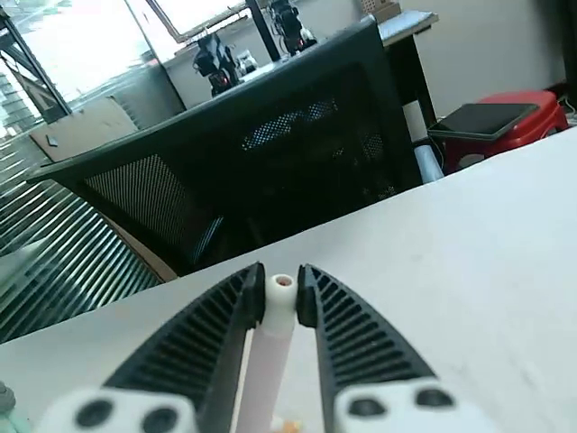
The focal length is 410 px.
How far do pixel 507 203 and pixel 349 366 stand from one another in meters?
0.335

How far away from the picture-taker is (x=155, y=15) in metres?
1.737

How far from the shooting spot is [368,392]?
8.0 cm

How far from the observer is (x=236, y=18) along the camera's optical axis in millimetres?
1742

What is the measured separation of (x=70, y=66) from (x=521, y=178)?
123.2 centimetres

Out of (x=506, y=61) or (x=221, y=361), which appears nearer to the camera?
(x=221, y=361)

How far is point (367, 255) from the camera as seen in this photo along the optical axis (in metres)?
0.391

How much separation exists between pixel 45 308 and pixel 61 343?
447mm

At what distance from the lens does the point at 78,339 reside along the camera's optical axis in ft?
1.637

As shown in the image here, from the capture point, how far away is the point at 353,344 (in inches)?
3.83

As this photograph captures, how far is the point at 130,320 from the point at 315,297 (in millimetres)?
422

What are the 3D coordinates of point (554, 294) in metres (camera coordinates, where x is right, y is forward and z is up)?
(0.181, 0.273, -0.055)

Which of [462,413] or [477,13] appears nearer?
[462,413]

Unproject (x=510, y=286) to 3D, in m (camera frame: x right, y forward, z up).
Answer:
(0.163, 0.294, -0.054)

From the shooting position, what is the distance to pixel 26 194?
3.139 ft

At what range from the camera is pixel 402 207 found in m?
0.429

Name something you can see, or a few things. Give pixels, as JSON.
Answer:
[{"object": "black mesh chair", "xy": [297, 153]}]

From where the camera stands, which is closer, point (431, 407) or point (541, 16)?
point (431, 407)
